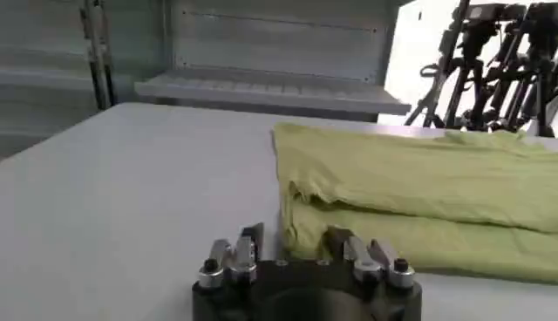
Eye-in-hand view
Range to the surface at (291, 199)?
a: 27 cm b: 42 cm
a
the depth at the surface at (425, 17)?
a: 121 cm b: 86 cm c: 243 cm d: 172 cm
a
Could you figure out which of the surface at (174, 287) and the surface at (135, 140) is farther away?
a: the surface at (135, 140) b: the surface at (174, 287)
a
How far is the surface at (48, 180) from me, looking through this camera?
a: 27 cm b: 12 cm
a
